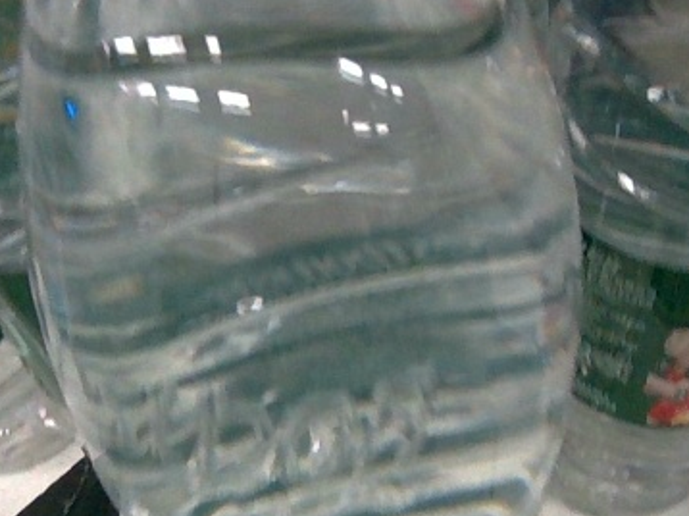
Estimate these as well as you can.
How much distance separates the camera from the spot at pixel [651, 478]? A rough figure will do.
~200 mm.
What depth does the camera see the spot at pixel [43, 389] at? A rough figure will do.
~225 mm.
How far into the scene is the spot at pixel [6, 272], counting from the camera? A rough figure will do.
~155 mm.
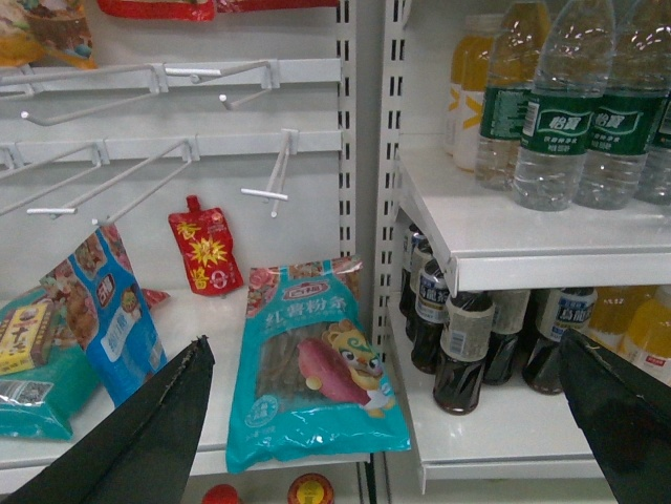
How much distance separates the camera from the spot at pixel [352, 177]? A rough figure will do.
~707 mm.
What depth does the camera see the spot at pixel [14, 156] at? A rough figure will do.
~597 mm.
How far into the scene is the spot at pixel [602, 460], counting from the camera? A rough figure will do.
~87 mm.
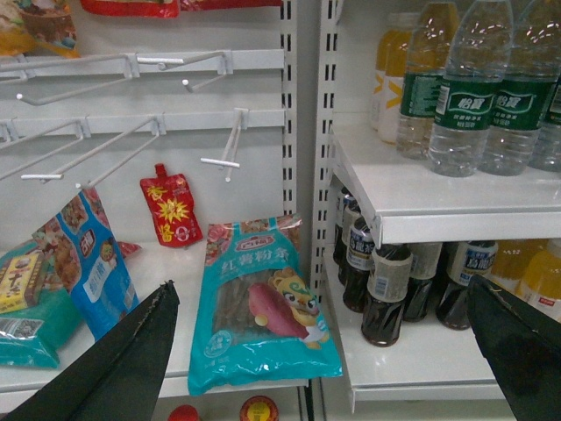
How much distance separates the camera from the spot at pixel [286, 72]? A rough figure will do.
~635 mm.
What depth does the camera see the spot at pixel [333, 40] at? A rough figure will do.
~606 mm.
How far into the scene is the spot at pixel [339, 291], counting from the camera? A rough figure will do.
~709 mm.
